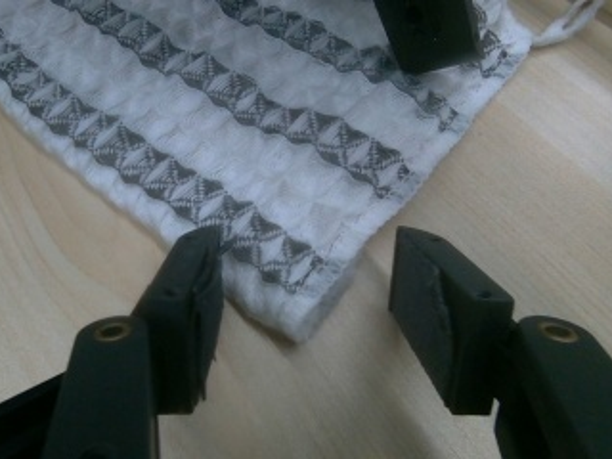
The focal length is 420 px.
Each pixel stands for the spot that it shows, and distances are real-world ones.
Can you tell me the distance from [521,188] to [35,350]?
0.466 ft

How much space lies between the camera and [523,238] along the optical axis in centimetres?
12.3

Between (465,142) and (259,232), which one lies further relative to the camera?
(465,142)

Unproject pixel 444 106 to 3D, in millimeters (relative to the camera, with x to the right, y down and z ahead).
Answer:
(42, -37, 130)

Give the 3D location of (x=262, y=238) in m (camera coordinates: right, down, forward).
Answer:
(-0.010, 0.002, 0.092)

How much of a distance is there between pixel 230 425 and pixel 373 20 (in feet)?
0.416

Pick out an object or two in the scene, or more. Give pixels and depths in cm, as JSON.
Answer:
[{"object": "towel", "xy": [247, 144], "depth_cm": 10.4}]

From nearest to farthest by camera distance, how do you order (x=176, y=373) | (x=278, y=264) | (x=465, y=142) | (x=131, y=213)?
1. (x=176, y=373)
2. (x=278, y=264)
3. (x=131, y=213)
4. (x=465, y=142)

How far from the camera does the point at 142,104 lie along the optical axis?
0.117m

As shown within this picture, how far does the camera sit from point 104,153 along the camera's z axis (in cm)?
11.8

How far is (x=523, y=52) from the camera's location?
15.2 cm

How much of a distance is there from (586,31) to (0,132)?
0.208m

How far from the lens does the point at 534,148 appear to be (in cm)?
13.8

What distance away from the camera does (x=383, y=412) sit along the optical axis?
100mm

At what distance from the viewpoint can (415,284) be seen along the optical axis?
0.083 meters

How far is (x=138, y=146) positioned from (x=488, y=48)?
0.398ft

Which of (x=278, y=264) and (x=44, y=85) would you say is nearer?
(x=278, y=264)

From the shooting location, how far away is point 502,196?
129 mm
